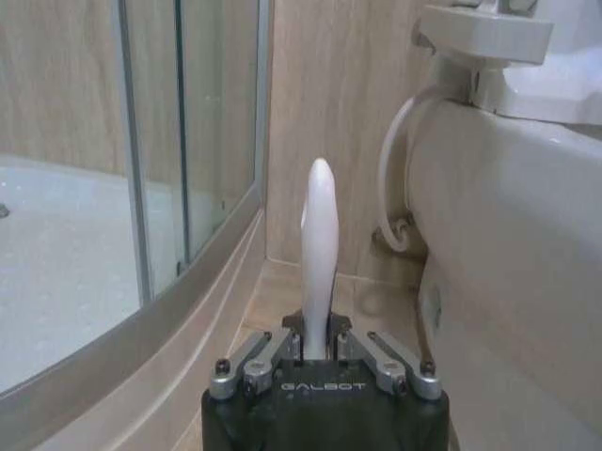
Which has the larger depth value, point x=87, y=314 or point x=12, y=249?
Point x=12, y=249
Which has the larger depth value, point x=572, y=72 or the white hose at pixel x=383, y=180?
The white hose at pixel x=383, y=180
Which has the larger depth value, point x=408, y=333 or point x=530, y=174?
Point x=408, y=333
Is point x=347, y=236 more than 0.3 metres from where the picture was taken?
Yes
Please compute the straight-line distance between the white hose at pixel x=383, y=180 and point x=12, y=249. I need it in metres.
Around 0.800 metres
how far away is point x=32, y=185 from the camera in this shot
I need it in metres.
Around 0.863 metres
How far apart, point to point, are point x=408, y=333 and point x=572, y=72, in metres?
Around 0.511 metres
